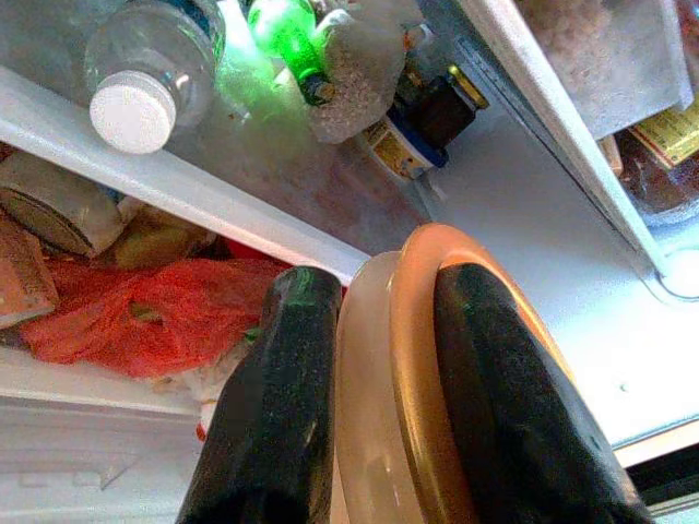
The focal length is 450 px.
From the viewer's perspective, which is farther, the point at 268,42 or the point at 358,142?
the point at 358,142

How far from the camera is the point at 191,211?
0.697 ft

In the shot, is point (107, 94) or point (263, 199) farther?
point (263, 199)

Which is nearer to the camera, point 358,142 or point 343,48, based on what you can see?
point 343,48

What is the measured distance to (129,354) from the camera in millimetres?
347

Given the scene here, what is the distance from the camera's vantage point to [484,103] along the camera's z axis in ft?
1.621

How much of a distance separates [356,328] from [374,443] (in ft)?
0.082

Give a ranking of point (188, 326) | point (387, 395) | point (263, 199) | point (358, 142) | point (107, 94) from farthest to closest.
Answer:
1. point (358, 142)
2. point (188, 326)
3. point (263, 199)
4. point (107, 94)
5. point (387, 395)

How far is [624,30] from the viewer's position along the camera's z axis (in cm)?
21.1

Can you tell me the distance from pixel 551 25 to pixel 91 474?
1.982 ft

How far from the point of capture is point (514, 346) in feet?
0.214

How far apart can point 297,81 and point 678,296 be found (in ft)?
1.238

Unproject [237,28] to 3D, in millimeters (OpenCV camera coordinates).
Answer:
(-105, -211, 407)

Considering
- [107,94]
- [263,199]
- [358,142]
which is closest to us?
[107,94]

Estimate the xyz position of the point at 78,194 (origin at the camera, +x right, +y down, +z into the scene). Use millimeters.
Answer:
(-186, -44, 303)

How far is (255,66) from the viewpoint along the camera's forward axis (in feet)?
1.284

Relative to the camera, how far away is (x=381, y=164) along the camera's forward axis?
19.90 inches

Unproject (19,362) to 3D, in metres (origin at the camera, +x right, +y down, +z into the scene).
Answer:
(-0.241, 0.074, 0.323)

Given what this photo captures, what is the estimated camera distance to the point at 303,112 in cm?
41.2

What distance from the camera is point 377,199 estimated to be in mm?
435

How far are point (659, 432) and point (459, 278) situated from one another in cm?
39.2

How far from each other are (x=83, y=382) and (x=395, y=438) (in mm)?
360

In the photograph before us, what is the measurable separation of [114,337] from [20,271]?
78mm
